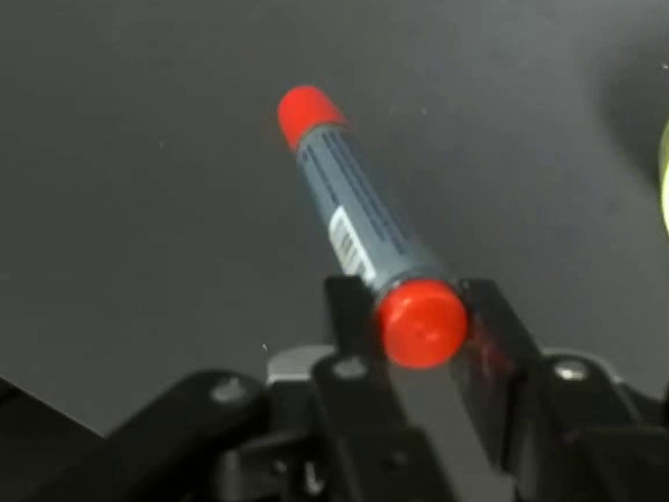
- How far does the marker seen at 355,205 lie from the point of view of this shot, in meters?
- 0.190 m
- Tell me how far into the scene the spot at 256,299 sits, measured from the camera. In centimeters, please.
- 54.3 cm
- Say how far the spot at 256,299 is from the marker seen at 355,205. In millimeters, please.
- 359 mm
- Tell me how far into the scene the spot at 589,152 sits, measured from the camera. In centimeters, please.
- 45.5 cm
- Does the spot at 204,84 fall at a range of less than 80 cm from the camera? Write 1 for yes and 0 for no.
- 1
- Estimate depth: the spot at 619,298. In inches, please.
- 18.5 in
